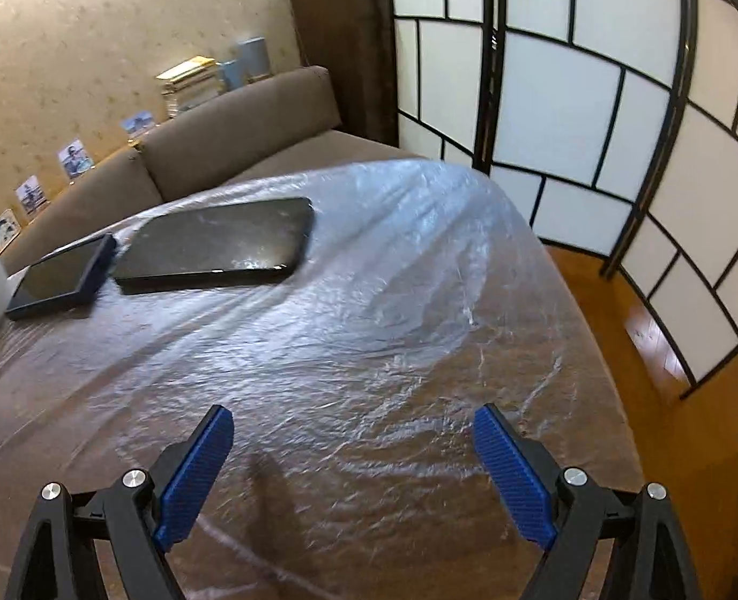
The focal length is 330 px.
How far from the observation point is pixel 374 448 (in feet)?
0.377

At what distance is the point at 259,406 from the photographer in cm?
12.9

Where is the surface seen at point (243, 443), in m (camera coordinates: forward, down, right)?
(0.118, 0.058, -0.051)

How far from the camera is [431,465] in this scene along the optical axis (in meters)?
0.109

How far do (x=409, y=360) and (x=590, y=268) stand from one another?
5.119 ft

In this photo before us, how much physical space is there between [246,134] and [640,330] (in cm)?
187.0

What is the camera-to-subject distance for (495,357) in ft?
0.445

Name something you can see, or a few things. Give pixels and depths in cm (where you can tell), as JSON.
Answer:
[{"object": "tabletop", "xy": [575, 339], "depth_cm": 13.7}, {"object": "brown sofa", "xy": [243, 119], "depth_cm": 116.5}, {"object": "orange wooden floor", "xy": [691, 437]}]

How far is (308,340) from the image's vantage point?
149 mm

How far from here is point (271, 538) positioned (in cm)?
9.3

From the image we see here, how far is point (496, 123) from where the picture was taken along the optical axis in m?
0.994

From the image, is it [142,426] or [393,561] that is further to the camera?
[142,426]

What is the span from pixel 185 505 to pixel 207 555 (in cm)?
5.2

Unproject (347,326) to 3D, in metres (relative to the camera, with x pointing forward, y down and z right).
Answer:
(0.152, 0.012, -0.010)

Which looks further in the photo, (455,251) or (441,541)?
(455,251)

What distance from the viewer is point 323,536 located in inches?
3.69

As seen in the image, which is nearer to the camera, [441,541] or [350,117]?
[441,541]

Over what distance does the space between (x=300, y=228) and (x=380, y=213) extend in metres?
0.051
